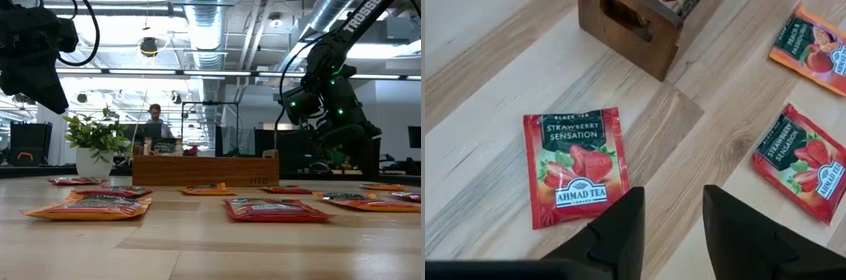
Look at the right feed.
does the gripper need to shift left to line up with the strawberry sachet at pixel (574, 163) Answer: Yep.
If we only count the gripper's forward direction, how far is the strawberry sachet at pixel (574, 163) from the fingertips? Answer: About 9cm.
